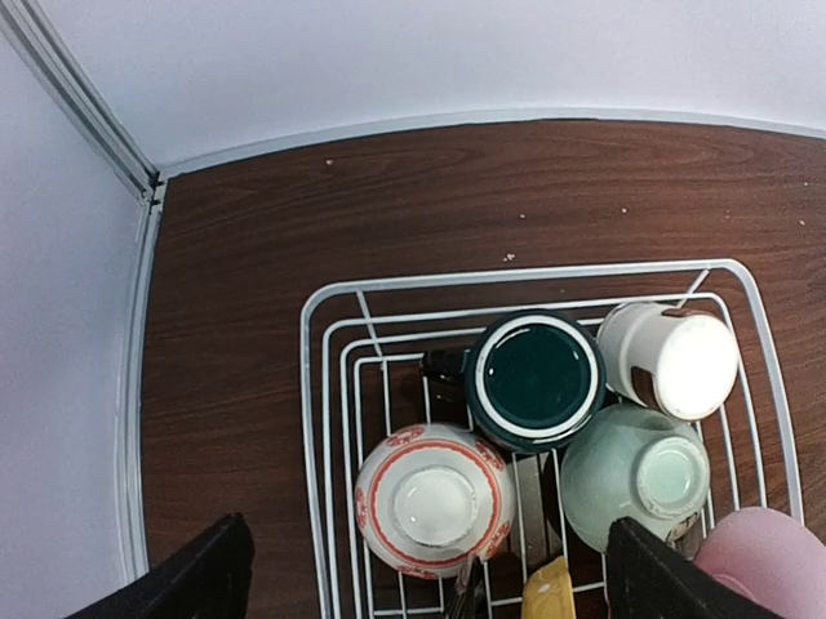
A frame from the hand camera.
Quick one: left or right to back the gripper off from the dark green cup seen at <532, 374>? left
Within the camera frame, is the white-red bowl seen at <434, 486> situated up or down from the dark green cup seen at <532, 374>? down
right or left: where does the beige cup seen at <673, 357> have to go to get to the white-red bowl seen at <434, 486>? left
If the beige cup seen at <673, 357> were slid to the white-red bowl seen at <434, 486>, which way would it move in the image, down or up? down
